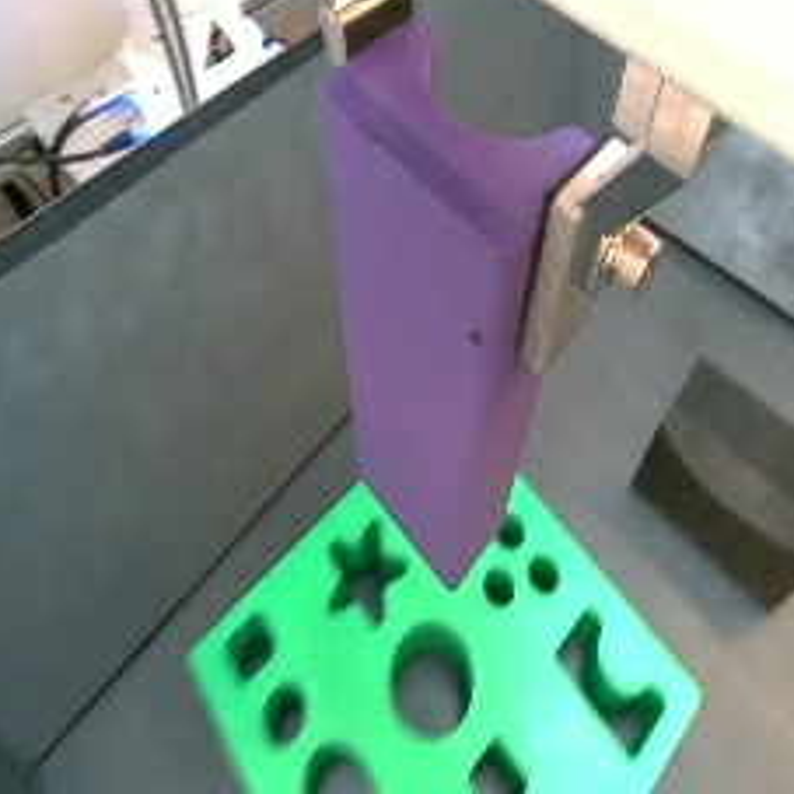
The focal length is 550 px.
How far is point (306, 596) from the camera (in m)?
0.366
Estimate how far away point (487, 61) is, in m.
0.563
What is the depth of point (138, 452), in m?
0.386
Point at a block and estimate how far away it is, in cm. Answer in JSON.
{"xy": [435, 222], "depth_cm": 12.6}
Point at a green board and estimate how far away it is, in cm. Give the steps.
Location: (536, 673)
Endpoints: (208, 636), (652, 636)
Size in pixels = 652 − 208 = 444 px
Actual size ≈ 28.8 cm
Depth = focal length × actual size / size in pixels = 550 × 28.8 / 444 = 35.7 cm
